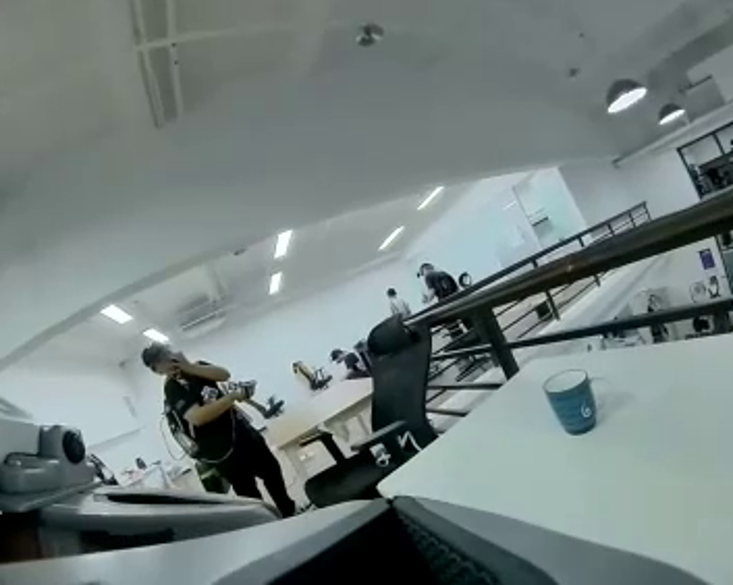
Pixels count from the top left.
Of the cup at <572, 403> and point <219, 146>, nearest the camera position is the cup at <572, 403>.
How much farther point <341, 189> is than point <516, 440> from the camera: 8 feet.
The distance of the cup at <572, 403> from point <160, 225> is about 9 feet.
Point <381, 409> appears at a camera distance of 5 feet.
